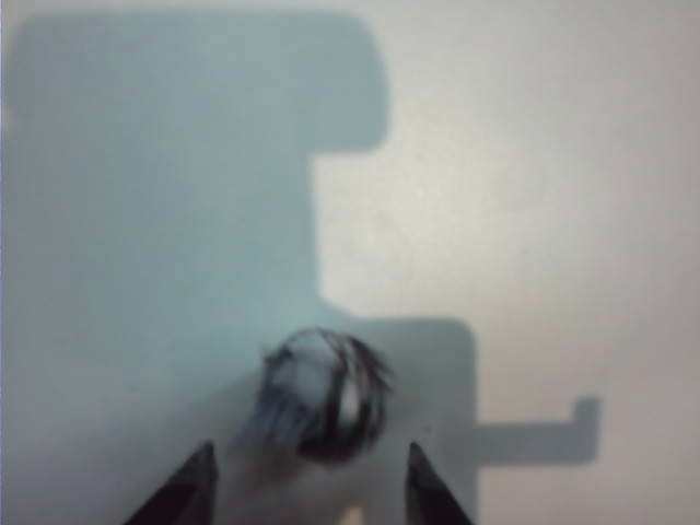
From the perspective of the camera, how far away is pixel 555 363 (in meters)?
0.126

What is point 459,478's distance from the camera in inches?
5.22

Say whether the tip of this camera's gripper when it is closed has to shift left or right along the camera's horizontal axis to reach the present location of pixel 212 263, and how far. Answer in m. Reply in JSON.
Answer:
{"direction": "left", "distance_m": 0.026}

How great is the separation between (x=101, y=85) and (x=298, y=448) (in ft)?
0.305

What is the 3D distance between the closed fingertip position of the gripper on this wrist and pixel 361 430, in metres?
0.018

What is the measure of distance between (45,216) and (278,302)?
0.191ft

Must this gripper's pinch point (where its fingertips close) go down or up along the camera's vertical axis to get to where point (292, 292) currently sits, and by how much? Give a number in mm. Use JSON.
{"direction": "up", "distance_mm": 31}

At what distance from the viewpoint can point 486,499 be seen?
0.134m

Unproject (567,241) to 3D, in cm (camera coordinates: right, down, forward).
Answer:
(5.0, -0.5, 12.0)

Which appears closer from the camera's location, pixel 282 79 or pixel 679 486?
pixel 282 79

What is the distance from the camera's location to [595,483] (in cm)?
13.3

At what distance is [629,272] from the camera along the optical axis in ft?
0.400

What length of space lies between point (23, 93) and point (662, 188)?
14.9 cm

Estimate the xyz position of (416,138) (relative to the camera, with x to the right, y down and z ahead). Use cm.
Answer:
(1.3, -2.9, 11.5)

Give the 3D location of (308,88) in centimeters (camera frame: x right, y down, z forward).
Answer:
(-1.1, -4.0, 11.3)

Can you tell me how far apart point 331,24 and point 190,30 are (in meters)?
0.031

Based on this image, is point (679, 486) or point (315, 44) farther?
point (679, 486)

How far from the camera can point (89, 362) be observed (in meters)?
0.125

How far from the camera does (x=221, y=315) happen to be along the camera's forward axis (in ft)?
0.404

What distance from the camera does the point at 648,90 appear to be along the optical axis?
0.373 ft

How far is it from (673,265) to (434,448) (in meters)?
0.075

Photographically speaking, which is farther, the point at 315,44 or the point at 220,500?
the point at 220,500

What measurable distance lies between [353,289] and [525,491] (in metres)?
0.072

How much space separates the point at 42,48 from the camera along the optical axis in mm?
111

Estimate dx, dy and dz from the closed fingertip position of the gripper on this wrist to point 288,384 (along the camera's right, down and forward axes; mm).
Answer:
(-6, -12, 12)
